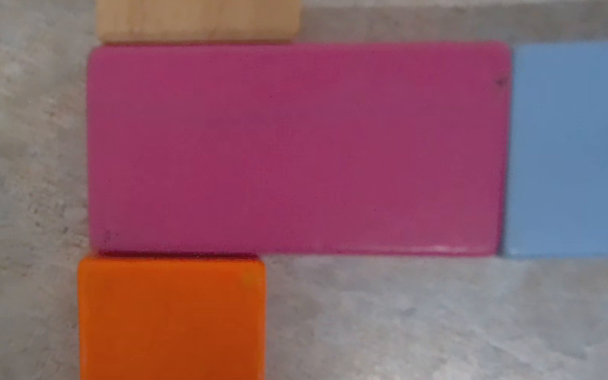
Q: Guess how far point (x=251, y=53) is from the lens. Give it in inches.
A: 3.0
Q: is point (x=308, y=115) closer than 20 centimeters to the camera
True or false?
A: True.
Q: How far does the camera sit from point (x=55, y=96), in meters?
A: 0.077
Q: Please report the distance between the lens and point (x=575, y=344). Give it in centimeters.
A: 9.9
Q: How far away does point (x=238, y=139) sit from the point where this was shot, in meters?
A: 0.077
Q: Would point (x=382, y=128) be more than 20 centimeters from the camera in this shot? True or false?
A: False.
